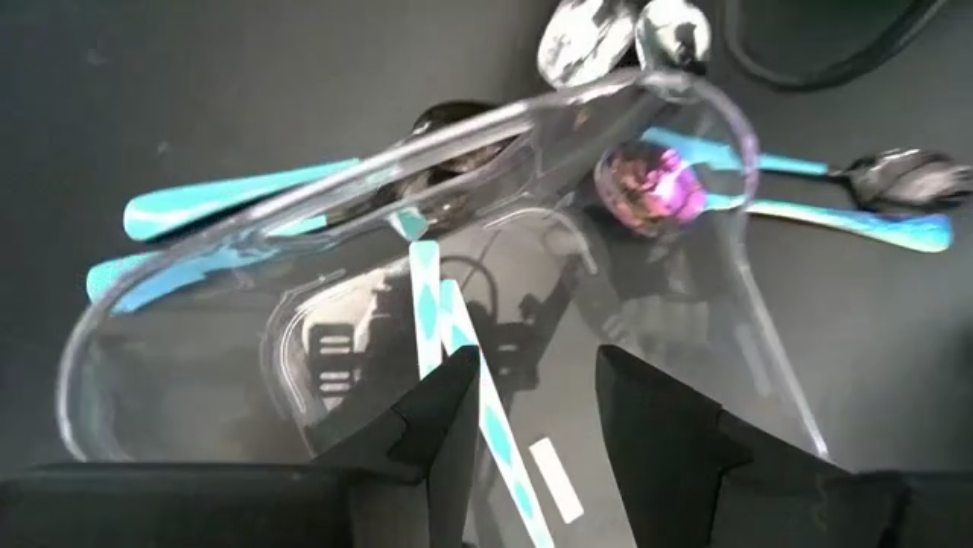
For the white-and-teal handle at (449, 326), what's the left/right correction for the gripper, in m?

left by 0.028

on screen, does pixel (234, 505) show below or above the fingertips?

below

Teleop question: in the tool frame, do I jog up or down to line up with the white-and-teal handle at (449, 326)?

down

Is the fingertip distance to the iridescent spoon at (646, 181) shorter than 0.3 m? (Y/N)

Y

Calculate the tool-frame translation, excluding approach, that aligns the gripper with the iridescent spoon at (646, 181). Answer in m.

right by 0.057, then up by 0.022

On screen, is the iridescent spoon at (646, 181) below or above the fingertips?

above

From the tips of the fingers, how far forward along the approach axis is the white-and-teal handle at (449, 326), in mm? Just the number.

89

